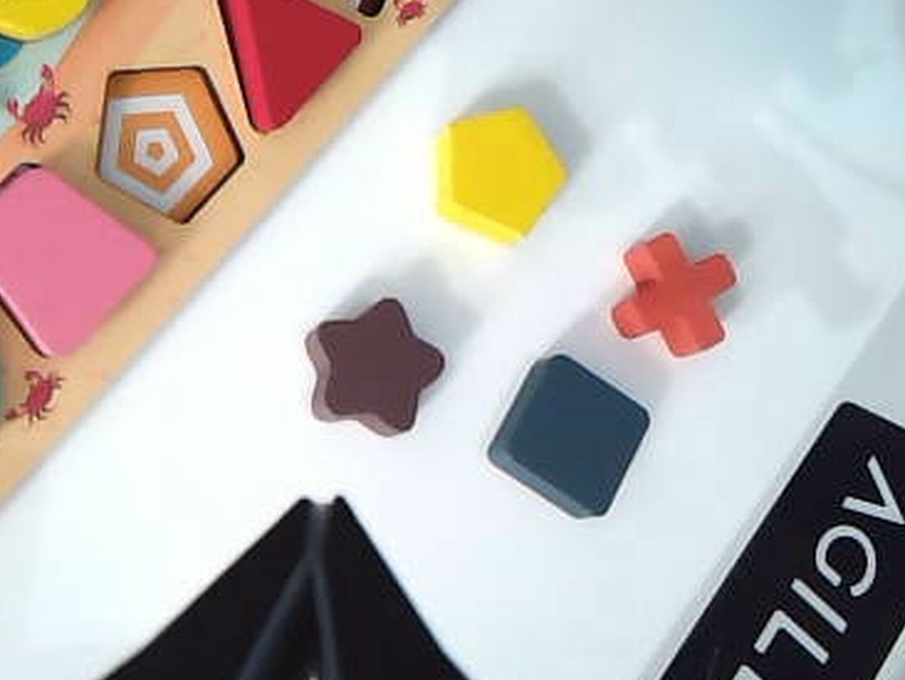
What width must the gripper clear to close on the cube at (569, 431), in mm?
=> roughly 34 millimeters
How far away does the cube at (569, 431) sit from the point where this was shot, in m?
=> roughly 0.282 meters
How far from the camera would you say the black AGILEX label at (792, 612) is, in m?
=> roughly 0.351 meters
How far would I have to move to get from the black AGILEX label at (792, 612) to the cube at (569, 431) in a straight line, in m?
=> roughly 0.122 meters
